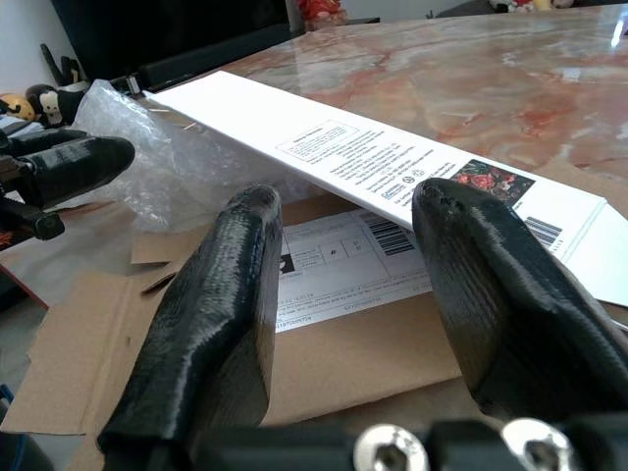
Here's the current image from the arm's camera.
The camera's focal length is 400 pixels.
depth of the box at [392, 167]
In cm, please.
about 17.4cm
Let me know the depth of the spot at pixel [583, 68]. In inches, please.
about 16.1in
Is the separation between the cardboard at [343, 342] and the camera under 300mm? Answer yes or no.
yes
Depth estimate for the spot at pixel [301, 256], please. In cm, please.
about 20.0cm
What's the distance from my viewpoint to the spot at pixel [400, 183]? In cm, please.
about 16.4cm
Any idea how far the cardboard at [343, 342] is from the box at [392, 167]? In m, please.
about 0.077m
